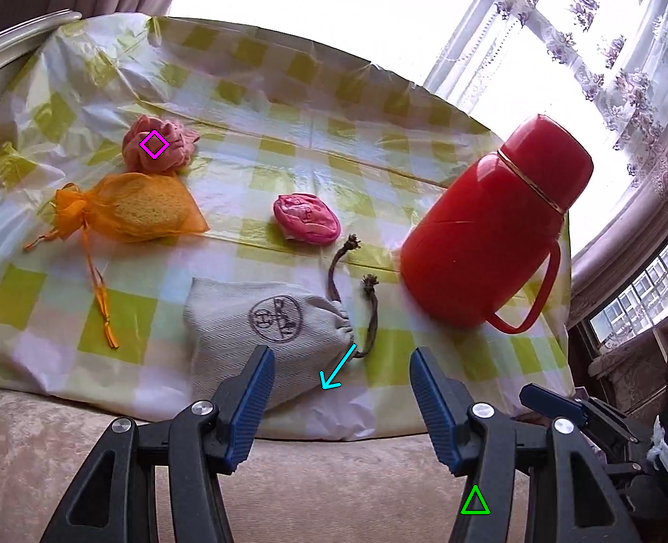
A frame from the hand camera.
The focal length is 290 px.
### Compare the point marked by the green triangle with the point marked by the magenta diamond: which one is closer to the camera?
point marked by the green triangle

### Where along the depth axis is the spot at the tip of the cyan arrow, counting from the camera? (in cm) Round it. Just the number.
20

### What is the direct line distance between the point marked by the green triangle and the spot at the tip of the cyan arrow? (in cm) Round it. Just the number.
17

